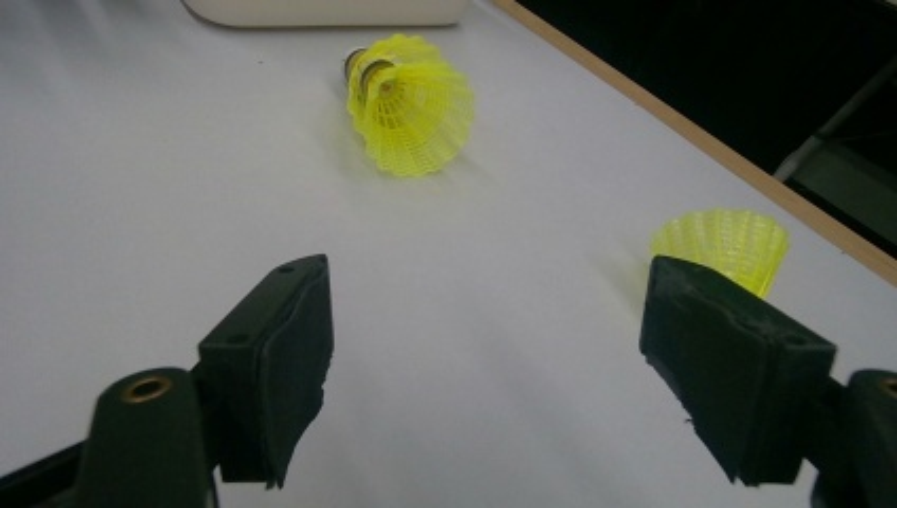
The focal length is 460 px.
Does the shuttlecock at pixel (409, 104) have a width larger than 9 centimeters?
No.
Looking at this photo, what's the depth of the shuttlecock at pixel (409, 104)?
Roughly 10.6 inches.
